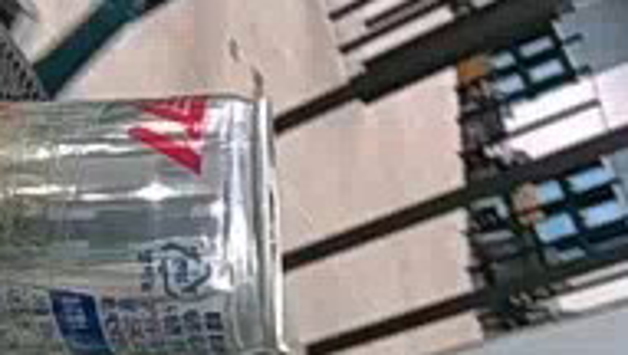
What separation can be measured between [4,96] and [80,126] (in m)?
0.038

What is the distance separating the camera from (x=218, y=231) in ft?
0.421

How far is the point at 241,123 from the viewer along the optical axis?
0.460ft

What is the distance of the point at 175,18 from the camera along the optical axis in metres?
1.649

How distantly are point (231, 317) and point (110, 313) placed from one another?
22mm

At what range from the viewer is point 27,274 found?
12.5 cm

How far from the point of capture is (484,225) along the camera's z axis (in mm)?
4458

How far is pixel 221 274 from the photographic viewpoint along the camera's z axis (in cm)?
12.8

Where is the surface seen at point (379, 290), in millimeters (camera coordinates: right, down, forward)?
(195, 343, 2145)

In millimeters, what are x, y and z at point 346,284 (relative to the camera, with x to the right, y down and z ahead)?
(86, 288, 1911)

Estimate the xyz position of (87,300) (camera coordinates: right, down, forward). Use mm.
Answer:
(-41, 22, 126)

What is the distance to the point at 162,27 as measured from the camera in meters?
1.569

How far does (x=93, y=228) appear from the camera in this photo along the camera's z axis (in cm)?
12.6

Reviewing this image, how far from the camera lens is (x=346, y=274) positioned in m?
1.942
